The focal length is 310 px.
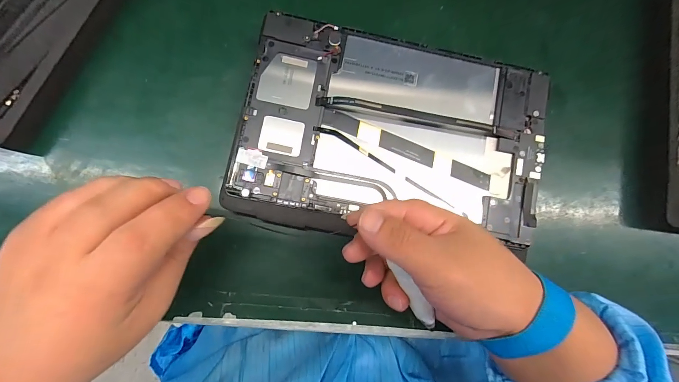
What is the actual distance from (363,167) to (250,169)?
8.6 centimetres

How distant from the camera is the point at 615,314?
18.3 centimetres

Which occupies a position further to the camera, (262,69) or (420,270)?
(262,69)

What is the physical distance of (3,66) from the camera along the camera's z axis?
0.782ft

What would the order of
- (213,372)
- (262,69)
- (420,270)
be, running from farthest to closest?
(213,372) > (262,69) > (420,270)

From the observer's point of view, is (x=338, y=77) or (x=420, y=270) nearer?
(x=420, y=270)

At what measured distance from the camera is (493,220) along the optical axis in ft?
0.804

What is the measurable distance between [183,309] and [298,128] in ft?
0.552

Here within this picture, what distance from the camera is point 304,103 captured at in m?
0.244

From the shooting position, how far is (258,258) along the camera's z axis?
25.6cm

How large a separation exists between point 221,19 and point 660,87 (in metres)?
0.401

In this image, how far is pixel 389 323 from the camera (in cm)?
25.9

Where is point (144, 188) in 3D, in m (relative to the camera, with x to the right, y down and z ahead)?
(-0.094, -0.001, 0.151)

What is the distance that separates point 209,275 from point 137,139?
0.126 m

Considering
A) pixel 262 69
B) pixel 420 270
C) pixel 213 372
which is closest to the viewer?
pixel 420 270

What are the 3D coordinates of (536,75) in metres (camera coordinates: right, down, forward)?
(0.166, -0.097, 0.262)

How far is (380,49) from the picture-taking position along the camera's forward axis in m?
0.254

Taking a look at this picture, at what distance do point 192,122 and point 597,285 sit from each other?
1.228ft

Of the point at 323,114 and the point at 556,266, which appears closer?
the point at 323,114

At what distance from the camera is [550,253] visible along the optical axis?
0.913 ft

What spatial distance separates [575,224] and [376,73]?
22.4cm

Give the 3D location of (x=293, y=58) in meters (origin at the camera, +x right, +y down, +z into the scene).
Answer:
(-0.037, -0.105, 0.246)

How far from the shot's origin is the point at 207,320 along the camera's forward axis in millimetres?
248
